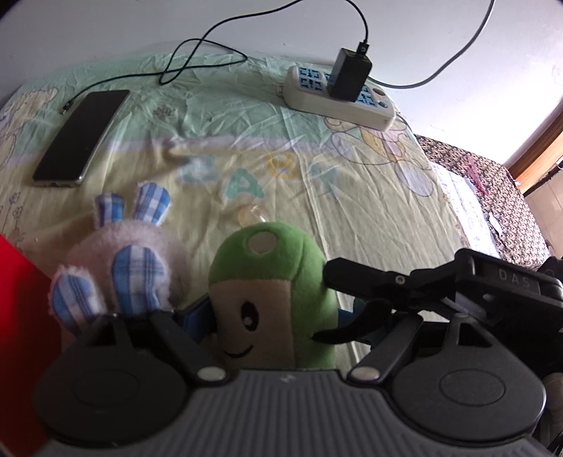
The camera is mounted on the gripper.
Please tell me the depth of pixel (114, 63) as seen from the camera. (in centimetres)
30.6 centimetres
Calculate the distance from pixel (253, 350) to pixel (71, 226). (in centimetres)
18.8 centimetres
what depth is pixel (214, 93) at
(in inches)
12.1 inches
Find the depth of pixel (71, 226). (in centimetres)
16.7 centimetres
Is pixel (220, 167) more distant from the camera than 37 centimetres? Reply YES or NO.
NO
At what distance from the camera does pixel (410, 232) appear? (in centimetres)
27.1 centimetres
